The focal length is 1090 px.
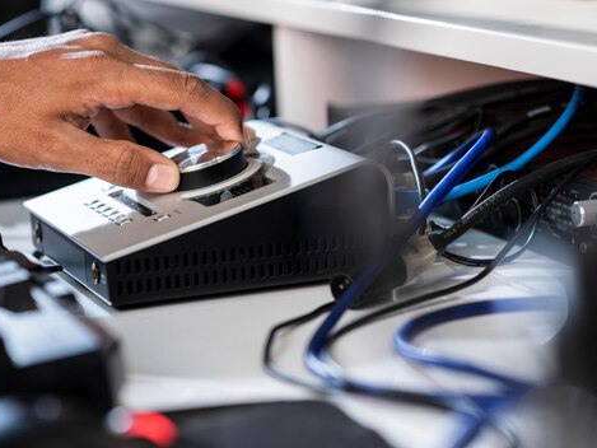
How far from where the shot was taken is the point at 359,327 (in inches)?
26.2

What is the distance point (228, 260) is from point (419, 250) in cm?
13

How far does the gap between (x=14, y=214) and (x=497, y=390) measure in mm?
585

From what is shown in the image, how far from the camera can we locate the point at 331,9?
102 centimetres

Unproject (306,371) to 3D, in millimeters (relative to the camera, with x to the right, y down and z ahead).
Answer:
(4, 81, 600)

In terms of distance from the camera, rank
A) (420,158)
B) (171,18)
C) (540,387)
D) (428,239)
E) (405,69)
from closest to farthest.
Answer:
(540,387) < (428,239) < (420,158) < (405,69) < (171,18)

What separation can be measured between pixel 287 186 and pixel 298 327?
11 cm

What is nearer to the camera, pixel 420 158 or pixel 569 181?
pixel 569 181

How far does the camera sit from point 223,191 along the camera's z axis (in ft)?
2.48

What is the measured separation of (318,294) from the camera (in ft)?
2.42

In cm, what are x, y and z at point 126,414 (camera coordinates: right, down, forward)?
(-7, 8, 47)

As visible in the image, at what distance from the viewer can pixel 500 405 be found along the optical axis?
0.52 m

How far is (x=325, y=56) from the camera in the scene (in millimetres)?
1167

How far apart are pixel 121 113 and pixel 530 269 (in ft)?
1.27

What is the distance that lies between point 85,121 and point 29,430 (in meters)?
0.49

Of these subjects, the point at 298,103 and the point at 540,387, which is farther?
the point at 298,103

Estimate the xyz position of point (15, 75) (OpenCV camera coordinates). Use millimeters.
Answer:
(-213, -112, 815)

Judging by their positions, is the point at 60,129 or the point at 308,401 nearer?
the point at 308,401

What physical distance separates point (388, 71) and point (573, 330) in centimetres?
66

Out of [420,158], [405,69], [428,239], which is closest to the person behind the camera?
[428,239]

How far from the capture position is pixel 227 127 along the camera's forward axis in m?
0.84

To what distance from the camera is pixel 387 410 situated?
54cm

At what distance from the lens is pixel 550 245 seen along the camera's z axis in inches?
31.5
